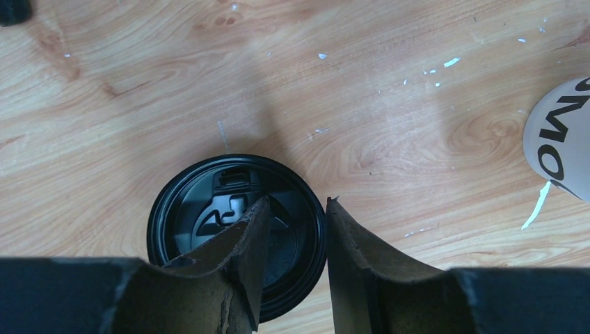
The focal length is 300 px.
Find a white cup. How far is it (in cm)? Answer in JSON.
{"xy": [556, 137], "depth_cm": 14.7}
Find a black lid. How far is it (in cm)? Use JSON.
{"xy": [205, 198], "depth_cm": 16.0}
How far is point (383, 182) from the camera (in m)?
0.18
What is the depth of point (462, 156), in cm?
17.6
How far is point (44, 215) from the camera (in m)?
0.18
